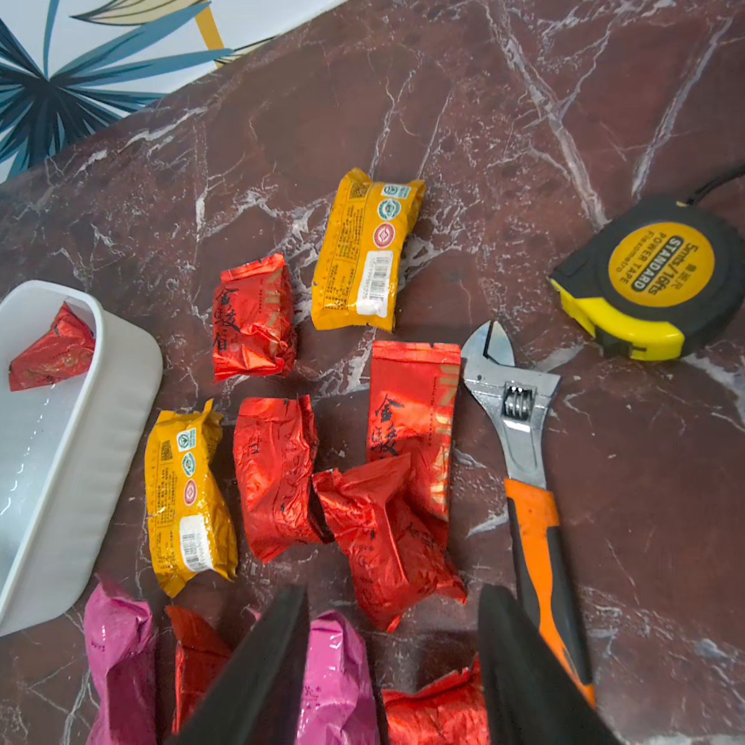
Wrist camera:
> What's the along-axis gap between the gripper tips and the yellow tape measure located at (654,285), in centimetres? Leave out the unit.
12.5
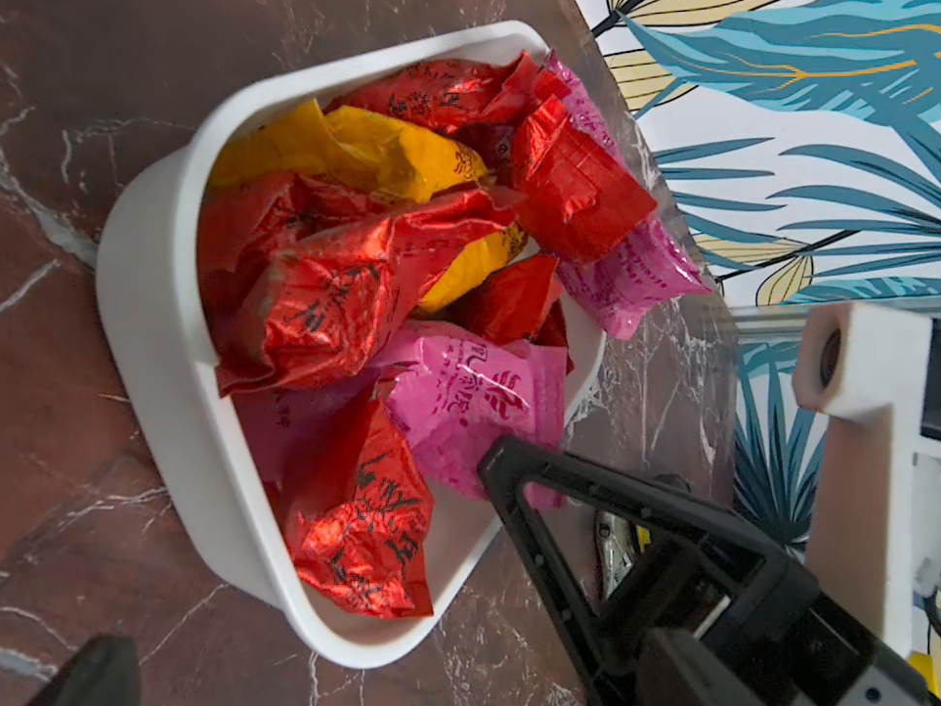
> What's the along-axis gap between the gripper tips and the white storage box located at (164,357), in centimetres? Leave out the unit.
7.3
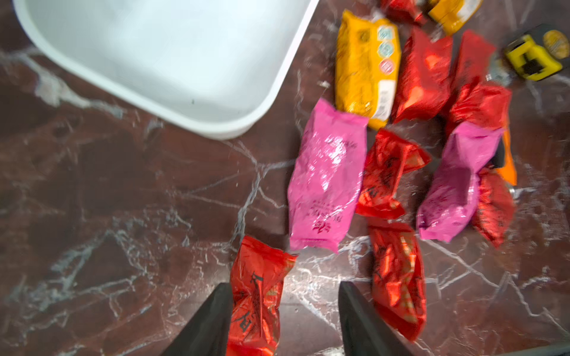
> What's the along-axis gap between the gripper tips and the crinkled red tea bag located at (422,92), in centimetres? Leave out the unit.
17.6
